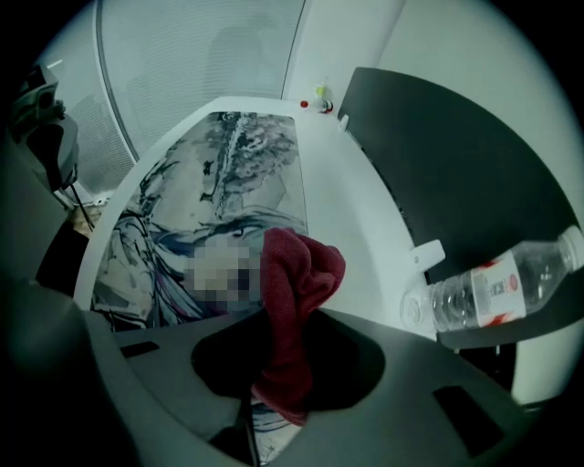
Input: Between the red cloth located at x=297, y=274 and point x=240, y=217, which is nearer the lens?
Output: The red cloth located at x=297, y=274 sits closer.
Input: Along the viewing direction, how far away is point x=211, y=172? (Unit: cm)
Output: Estimated at 20.3 centimeters.
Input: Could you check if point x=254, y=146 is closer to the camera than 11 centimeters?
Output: no
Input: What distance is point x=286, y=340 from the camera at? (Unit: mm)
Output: Somewhere near 79 millimeters.
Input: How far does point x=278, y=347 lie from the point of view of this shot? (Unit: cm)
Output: It's roughly 7.8 centimeters from the lens.
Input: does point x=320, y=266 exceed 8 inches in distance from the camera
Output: no
